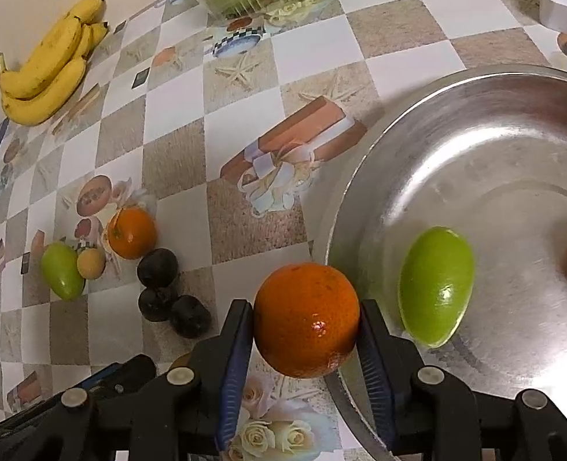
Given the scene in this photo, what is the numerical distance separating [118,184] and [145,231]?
83mm

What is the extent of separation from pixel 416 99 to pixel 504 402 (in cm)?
15.5

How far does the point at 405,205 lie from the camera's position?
18.8cm

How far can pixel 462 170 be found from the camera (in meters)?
0.181

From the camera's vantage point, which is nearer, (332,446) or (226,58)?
(332,446)

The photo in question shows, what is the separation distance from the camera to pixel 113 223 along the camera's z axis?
0.232 metres

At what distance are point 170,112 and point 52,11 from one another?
1.058 ft

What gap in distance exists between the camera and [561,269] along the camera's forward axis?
14.7 centimetres

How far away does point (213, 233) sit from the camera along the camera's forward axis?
23.6cm

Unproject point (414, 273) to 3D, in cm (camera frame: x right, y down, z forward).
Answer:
(5.8, 2.0, 15.1)

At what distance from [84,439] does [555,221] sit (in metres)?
0.221

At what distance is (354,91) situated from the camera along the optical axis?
225 mm

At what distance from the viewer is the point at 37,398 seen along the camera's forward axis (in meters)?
0.264

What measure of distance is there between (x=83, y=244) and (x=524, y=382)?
1.133 ft

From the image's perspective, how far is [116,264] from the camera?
0.264 m

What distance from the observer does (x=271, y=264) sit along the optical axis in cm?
21.3

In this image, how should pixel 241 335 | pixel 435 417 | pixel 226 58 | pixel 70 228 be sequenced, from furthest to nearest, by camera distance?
1. pixel 70 228
2. pixel 226 58
3. pixel 241 335
4. pixel 435 417

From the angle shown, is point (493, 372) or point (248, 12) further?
point (248, 12)

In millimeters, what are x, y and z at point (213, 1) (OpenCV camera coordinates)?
(-67, -208, 271)

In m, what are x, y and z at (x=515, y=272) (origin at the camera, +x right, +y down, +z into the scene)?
(0.122, 0.023, 0.158)

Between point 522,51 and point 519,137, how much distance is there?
0.262 feet

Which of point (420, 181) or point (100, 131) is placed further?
point (100, 131)

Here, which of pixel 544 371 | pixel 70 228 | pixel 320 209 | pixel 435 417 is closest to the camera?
pixel 435 417
